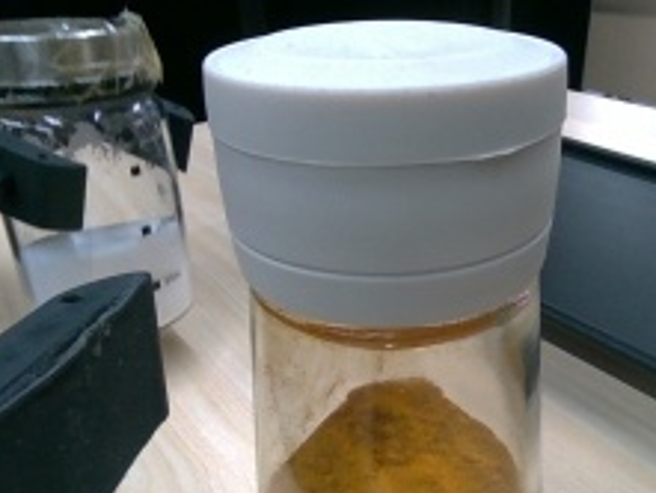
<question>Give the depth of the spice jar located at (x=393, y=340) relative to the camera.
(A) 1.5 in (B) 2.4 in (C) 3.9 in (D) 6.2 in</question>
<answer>C</answer>
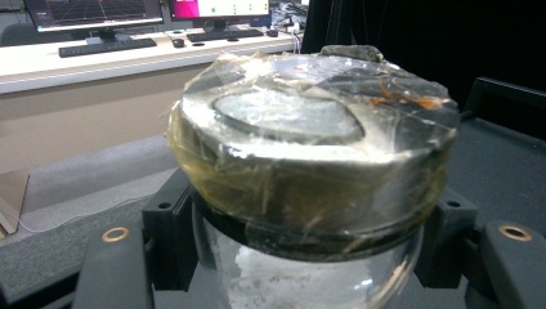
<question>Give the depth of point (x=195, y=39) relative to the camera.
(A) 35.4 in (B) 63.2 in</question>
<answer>B</answer>
